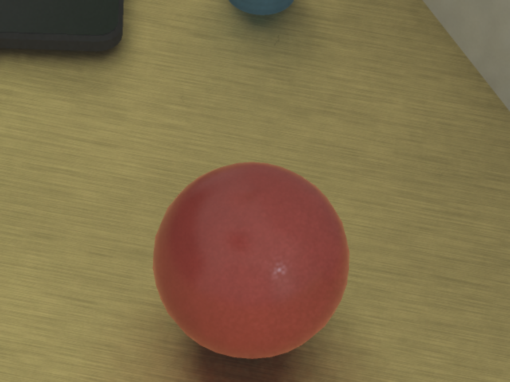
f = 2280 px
- Give me the depth of the ball at (251, 260). Measure in centimeters. Roughly is fine. Leave out the unit.
= 74
- Which one is more in the foreground, the spot at (17, 35) or the spot at (181, 272)?
= spot at (181, 272)
- What's the depth to the spot at (484, 16) (centimeters)? Roughly is fine. Leave out the unit.
= 88
- Estimate how far from the lens the spot at (127, 53) is. Measure in centimeters. Roughly is fine. Leave out the unit.
= 89
